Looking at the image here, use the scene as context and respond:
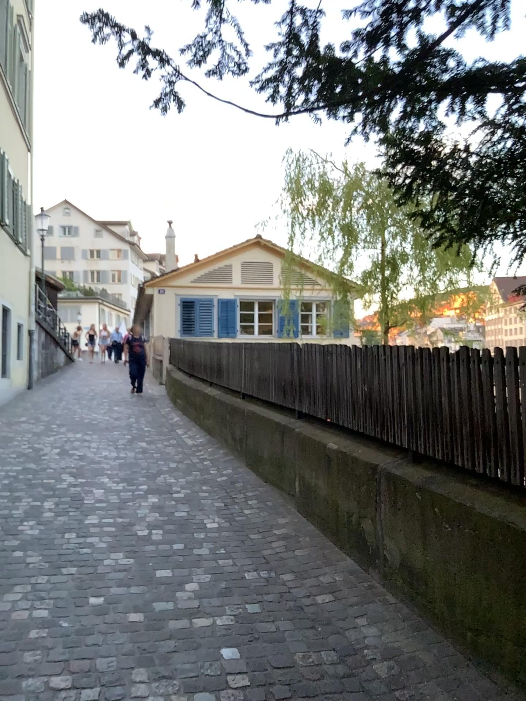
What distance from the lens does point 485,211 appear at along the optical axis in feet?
7.75

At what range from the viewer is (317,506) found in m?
4.29

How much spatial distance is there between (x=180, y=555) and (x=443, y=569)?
5.47 ft

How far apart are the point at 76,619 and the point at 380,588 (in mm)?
1611

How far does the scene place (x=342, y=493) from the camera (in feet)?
12.7

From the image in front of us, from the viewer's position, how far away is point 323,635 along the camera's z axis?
2.80m

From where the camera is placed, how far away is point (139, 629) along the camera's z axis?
9.10 ft

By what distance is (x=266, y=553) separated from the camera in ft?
12.4

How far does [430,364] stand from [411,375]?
202 millimetres

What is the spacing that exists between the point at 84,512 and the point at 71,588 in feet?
4.23

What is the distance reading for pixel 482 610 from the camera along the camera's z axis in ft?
8.09

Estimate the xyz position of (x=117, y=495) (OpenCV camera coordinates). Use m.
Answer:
(-1.19, 1.27, 4.85)

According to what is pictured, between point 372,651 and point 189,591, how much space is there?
105cm

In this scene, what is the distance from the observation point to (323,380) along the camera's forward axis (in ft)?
14.7

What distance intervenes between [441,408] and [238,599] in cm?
147

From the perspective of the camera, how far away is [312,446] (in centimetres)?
448

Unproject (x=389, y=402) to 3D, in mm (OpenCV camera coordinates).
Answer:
(763, 358, 3516)

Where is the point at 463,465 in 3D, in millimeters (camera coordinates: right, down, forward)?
(964, 588, 2809)
